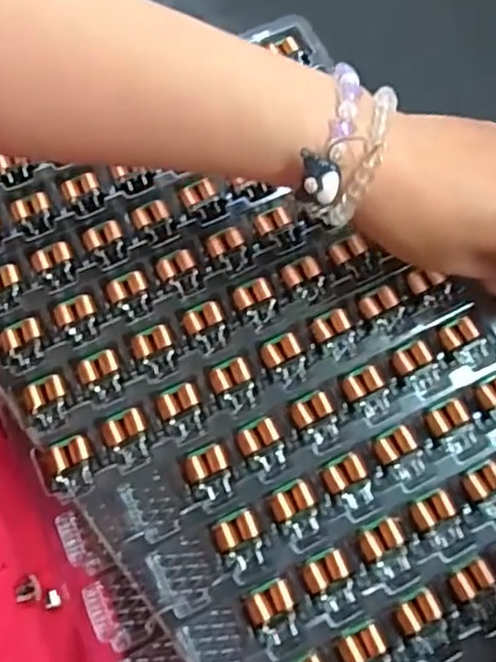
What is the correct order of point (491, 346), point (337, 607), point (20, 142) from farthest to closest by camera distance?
point (491, 346), point (337, 607), point (20, 142)

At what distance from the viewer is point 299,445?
29.8cm

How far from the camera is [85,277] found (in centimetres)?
31.8

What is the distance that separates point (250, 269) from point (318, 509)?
11.9cm

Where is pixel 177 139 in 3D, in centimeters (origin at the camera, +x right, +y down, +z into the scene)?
(-2.7, -7.3, 23.2)

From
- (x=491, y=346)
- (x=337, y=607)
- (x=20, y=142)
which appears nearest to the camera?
(x=20, y=142)

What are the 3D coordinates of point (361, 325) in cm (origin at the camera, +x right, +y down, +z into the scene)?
(5.7, -0.3, 31.5)

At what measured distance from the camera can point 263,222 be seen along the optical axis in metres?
0.33

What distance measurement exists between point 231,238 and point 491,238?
0.432 feet

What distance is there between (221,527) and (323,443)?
6.0 centimetres

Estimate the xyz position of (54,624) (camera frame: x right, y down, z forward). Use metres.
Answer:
(-0.093, 0.139, 0.315)

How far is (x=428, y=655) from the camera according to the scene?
27.6 cm

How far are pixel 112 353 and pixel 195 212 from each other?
0.09m

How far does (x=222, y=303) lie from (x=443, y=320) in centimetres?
11.1

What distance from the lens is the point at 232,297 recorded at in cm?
31.8

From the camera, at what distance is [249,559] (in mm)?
285

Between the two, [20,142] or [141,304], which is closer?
[20,142]

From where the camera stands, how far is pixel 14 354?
1.005 ft

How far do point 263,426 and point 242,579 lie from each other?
0.217 ft

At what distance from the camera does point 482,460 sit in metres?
0.30

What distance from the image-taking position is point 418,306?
31.8 centimetres

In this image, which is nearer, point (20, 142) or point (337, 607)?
point (20, 142)

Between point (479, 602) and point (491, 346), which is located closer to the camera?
point (479, 602)
